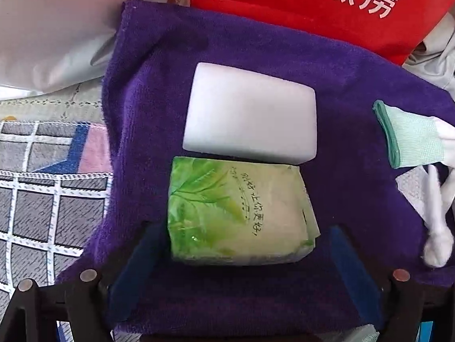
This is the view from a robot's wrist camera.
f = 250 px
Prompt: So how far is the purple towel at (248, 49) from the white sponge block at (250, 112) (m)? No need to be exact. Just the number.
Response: 0.07

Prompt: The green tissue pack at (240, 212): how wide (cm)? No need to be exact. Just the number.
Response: 5

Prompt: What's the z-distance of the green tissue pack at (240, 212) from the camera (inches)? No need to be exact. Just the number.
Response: 5

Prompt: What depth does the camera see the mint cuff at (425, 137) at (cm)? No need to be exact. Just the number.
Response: 18

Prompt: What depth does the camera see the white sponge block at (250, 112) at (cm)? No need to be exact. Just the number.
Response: 14

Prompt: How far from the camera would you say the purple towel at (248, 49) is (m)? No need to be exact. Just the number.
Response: 0.18

